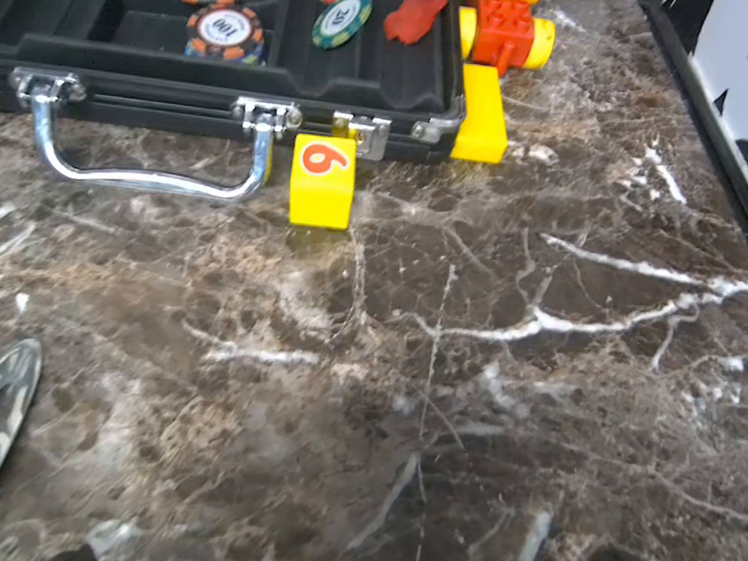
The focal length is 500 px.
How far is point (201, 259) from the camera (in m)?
0.224
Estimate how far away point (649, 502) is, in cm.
19.6
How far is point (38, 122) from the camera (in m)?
0.219
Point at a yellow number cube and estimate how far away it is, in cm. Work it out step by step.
Pixel: (321, 180)
Endpoints: (290, 174), (355, 180)
Span in the image = √((355 − 290)² + (180 − 174)²) = 65 px
Physical span ≈ 2.8 cm
Distance = focal length × physical span ÷ span in the image = 500 × 2.8 ÷ 65 = 21.5 cm
